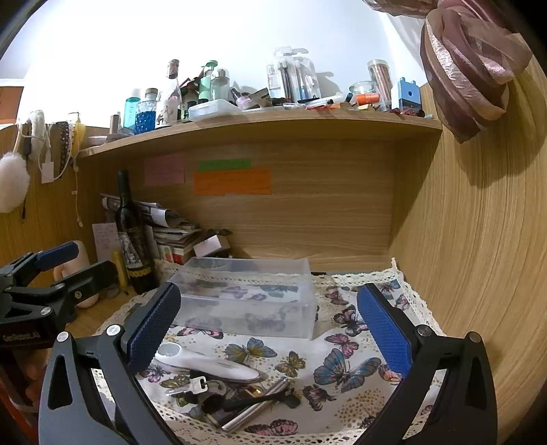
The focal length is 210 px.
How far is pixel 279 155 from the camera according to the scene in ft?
1.615

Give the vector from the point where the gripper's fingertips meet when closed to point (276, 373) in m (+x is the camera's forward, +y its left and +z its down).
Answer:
(0.111, -0.009, 0.165)

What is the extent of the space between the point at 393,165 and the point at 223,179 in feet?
1.448

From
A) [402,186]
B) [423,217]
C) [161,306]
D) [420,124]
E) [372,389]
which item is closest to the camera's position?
[161,306]

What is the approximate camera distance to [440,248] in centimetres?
26.4

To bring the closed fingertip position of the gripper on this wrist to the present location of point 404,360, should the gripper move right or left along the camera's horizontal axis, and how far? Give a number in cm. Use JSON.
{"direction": "right", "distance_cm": 4.9}

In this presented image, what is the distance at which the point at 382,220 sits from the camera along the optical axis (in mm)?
493

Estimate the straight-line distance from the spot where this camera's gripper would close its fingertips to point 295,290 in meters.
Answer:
0.346

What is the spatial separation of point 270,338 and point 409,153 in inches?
17.97

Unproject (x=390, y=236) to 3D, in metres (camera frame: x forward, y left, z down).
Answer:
(0.491, -0.321, 0.023)

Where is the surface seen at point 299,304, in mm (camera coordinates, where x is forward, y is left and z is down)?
(287, -45, 111)

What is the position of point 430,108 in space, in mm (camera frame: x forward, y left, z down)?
(245, -287, -210)

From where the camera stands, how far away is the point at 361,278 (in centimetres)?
45.6

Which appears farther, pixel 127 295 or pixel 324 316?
pixel 127 295

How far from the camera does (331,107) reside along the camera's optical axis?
0.264m

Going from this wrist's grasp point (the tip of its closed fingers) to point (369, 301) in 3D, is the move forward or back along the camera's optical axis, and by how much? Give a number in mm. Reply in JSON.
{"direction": "back", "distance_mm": 36}

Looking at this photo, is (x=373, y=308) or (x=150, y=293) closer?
(x=373, y=308)

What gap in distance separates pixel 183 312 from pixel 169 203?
359 mm

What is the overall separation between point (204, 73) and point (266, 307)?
0.526 meters

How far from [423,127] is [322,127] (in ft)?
0.579

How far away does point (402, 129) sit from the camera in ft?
0.925

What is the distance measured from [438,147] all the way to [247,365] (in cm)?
45.9

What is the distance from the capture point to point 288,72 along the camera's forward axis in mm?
395

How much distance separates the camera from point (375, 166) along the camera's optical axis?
46.1cm

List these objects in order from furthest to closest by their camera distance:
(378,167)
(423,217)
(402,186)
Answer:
(378,167)
(402,186)
(423,217)

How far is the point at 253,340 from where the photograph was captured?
1.006 feet

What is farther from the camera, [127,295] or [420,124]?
[127,295]
